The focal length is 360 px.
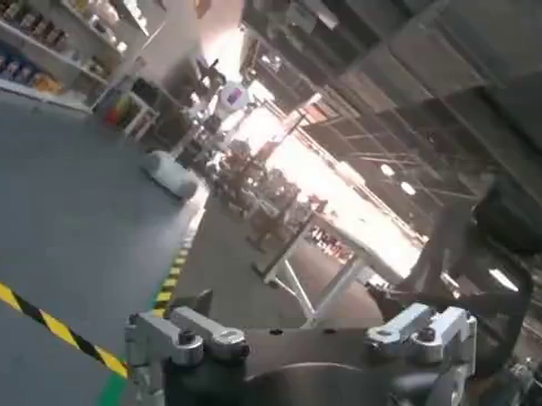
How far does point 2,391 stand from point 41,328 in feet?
0.725

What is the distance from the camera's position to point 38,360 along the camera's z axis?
2.614ft

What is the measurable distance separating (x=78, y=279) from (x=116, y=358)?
0.334 metres

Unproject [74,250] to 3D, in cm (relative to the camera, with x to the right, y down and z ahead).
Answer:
(-72.9, 17.8, 133.5)

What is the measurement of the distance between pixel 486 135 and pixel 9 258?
424.4 centimetres

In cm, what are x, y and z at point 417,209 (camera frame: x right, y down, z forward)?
(232.4, 9.8, 562.7)

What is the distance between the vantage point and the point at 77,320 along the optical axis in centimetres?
101.3

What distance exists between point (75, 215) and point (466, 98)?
393.1cm

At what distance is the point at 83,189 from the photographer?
1919 mm

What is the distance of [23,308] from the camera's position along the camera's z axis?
90.3 centimetres

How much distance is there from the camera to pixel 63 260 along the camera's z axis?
1.224 m

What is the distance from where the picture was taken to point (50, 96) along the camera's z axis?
2824mm

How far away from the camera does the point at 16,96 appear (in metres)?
2.459

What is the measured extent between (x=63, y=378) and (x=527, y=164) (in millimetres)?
4481

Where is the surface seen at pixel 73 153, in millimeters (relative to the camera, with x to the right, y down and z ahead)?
(-1249, -309, 2283)

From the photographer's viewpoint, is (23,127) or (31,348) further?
(23,127)

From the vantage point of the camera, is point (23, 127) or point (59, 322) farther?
point (23, 127)

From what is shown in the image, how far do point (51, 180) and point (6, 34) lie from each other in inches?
38.92

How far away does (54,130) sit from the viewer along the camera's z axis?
8.018ft

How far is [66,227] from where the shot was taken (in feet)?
4.733
